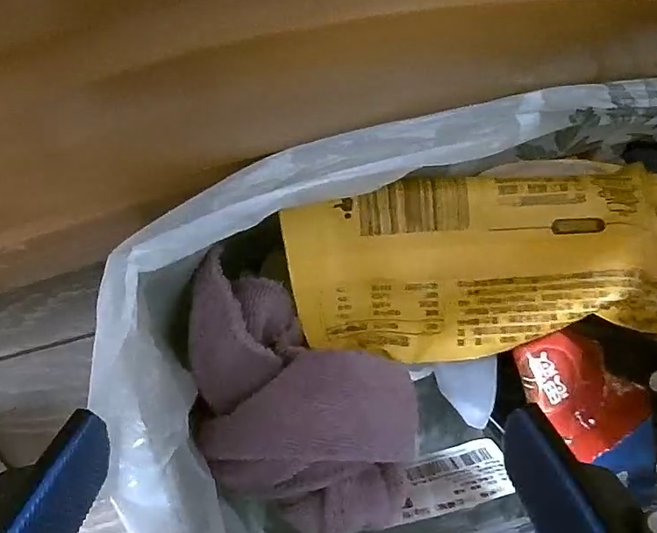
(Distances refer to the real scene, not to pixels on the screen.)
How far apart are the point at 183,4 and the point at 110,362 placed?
83 mm

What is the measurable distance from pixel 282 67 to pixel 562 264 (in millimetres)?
105

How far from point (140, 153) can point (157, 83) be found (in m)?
0.031

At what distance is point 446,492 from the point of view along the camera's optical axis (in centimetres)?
17.8

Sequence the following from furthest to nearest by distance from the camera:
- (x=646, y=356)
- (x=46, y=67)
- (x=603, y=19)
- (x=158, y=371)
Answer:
(x=646, y=356), (x=158, y=371), (x=603, y=19), (x=46, y=67)

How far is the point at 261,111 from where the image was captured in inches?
4.17

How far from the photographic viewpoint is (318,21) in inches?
3.03

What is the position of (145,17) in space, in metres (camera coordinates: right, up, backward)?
(-0.023, 0.032, -0.061)

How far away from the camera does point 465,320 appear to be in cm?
15.5

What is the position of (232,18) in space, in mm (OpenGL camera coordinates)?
(-13, 35, -69)

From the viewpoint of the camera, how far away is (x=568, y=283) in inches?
5.99

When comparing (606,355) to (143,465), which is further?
(606,355)

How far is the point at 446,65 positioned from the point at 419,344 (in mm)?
82

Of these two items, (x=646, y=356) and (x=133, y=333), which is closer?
(x=133, y=333)

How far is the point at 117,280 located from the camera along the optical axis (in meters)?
0.117

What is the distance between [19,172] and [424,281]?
109mm

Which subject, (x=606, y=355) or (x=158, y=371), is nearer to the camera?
(x=158, y=371)

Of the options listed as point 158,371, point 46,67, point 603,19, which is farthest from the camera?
point 158,371

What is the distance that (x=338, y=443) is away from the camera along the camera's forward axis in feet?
0.470

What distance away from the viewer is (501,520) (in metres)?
0.176

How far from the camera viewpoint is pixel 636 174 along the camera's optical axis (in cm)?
15.2

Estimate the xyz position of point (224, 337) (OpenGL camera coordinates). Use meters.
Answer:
(-0.030, -0.021, -0.153)

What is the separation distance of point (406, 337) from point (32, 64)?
4.85 inches
